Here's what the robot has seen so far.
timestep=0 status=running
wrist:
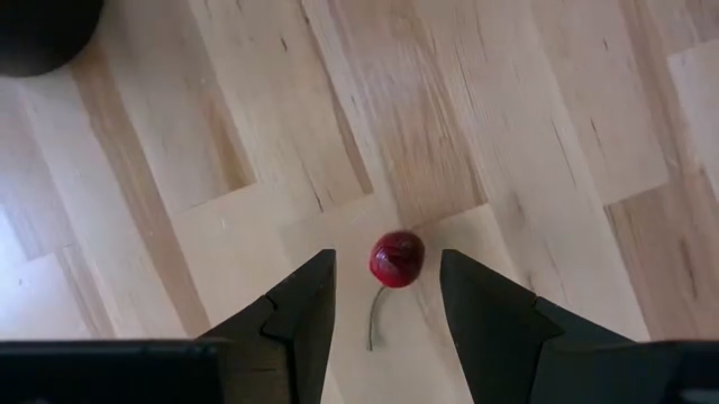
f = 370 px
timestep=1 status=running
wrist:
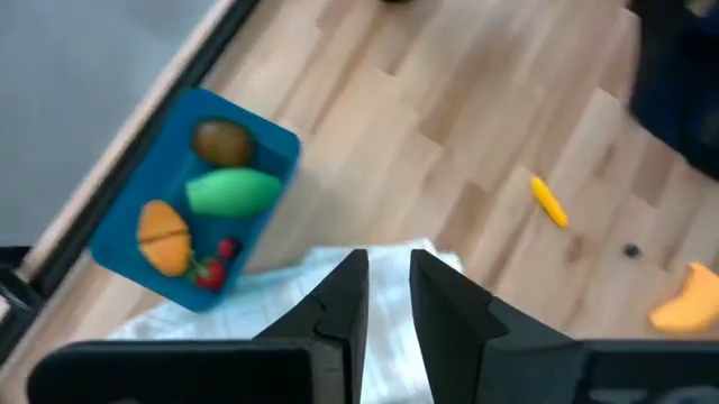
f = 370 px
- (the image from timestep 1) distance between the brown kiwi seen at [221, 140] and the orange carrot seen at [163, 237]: 0.112 m
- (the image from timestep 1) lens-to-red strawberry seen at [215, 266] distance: 0.363 m
